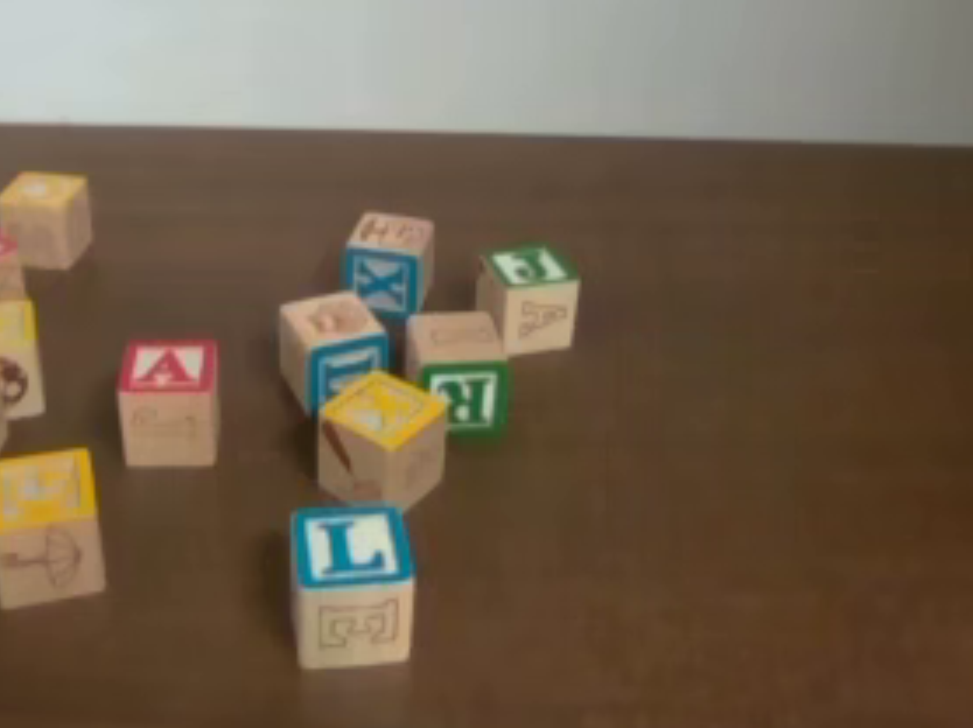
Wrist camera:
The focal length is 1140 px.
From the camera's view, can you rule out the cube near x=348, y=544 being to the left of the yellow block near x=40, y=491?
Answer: yes
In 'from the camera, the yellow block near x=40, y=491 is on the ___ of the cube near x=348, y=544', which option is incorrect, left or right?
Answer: right
